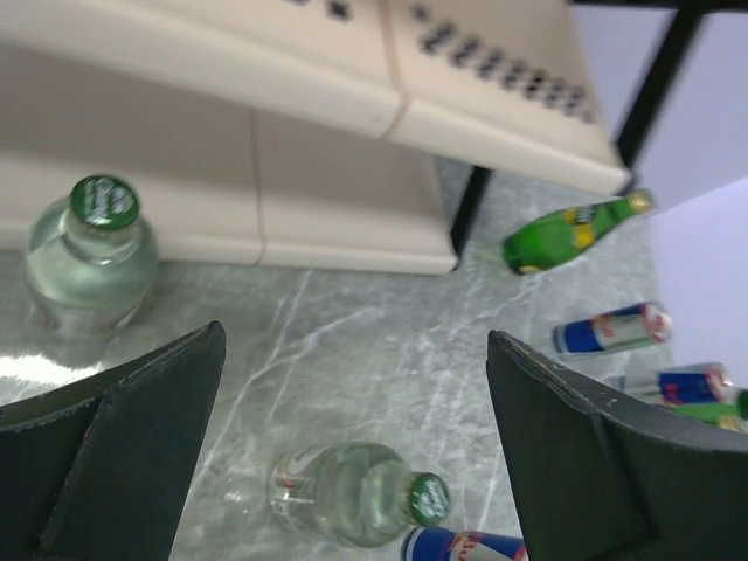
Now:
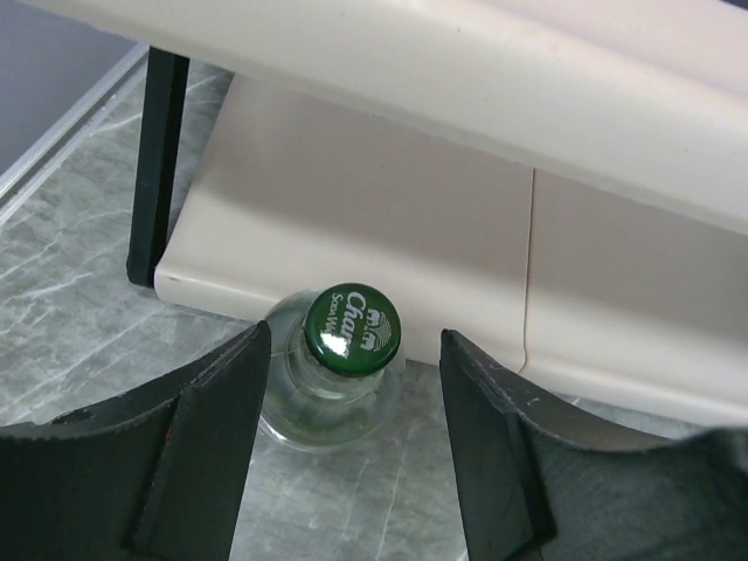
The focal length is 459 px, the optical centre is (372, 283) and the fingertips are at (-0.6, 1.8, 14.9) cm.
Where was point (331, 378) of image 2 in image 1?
[99, 237]
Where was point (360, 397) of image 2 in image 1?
[127, 258]
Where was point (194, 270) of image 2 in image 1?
out of view
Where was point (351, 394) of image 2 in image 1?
[119, 254]
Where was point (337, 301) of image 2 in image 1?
[90, 185]
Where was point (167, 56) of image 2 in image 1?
out of view
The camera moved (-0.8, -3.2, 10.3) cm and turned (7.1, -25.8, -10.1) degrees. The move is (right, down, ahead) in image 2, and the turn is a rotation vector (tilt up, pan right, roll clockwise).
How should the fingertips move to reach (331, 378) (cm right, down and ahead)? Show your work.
Same point in image 1: (99, 237)
Lens distortion: small
Without the rotation = (99, 237) rotated by (-7.1, 25.8, 10.1) degrees = (338, 273)
Parallax in y = 273 - 378 = -105 px
Pixels from centre = 273 - 283 = -10 px
Depth = (focal length · move down - pixels from centre · move ahead) / parallax = (459 · (-3.2) - (-10) · 10.3) / (-105) = (-1468.8 - (-103)) / (-105) = -1365.8 / (-105) = 13.0 cm
Right of the camera = (x - centre x) · depth / focal length = (331 - 372) · 13.0 / 459 = -1.2 cm
Down from the camera = (y - centre y) · depth / focal length = (378 - 283) · 13.0 / 459 = 2.7 cm
Offset = (right, down, depth) - fingertips = (-1.2, 2.7, 13.0) - (-0.6, 1.8, 14.9) = (-0.6, 0.9, -1.9) cm
Would the fingertips close on that exact spot? yes
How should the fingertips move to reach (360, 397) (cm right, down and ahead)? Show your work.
Same point in image 1: (127, 258)
Lens distortion: small
Without the rotation = (127, 258) rotated by (-7.1, 25.8, 10.1) degrees = (355, 295)
Parallax in y = 295 - 397 = -102 px
Pixels from centre = 295 - 283 = 12 px
Depth = (focal length · move down - pixels from centre · move ahead) / parallax = (459 · (-3.2) - 12 · 10.3) / (-102) = (-1468.8 - 123.6) / (-102) = -1592.4 / (-102) = 15.6 cm
Right of the camera = (x - centre x) · depth / focal length = (360 - 372) · 15.6 / 459 = -0.4 cm
Down from the camera = (y - centre y) · depth / focal length = (397 - 283) · 15.6 / 459 = 3.9 cm
Offset = (right, down, depth) - fingertips = (-0.4, 3.9, 15.6) - (-0.6, 1.8, 14.9) = (0.2, 2.1, 0.7) cm
Would the fingertips close on that exact spot? no
